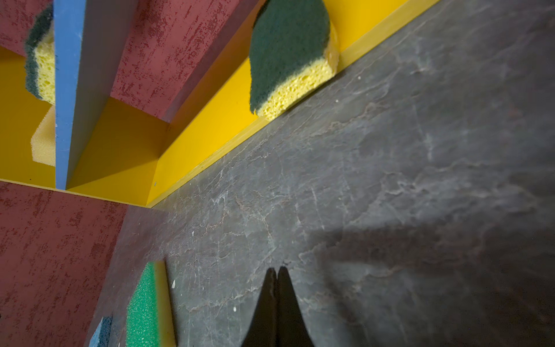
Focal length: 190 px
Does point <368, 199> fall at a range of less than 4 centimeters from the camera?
No.

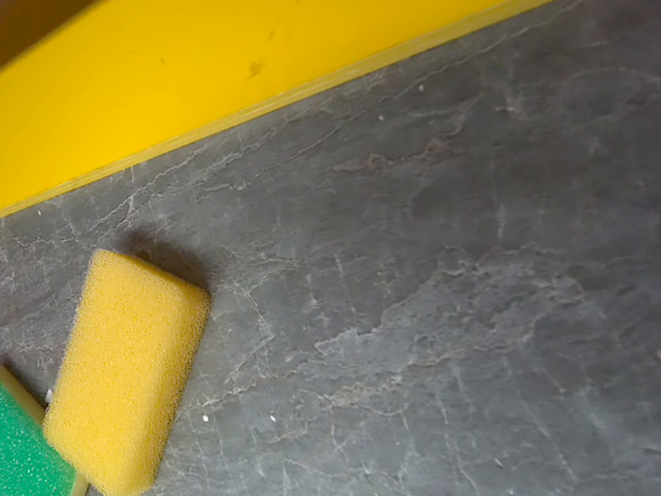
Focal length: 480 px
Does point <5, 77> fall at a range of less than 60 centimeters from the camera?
Yes.

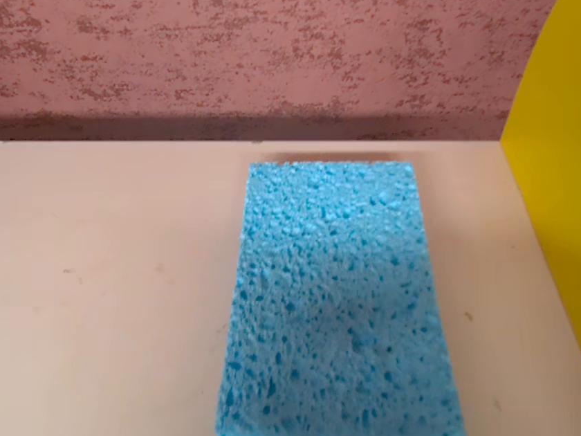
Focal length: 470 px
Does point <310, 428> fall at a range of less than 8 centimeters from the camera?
No.

